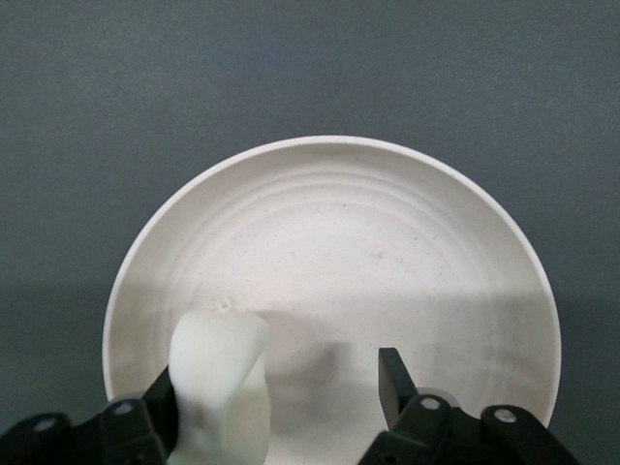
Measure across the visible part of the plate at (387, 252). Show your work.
Real span ≈ 18.7 cm
Edges: (108, 300), (554, 300)
Apparent span = 554 - 108 = 446 px
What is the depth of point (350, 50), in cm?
17.2
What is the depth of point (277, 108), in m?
0.176
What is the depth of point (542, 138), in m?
0.174
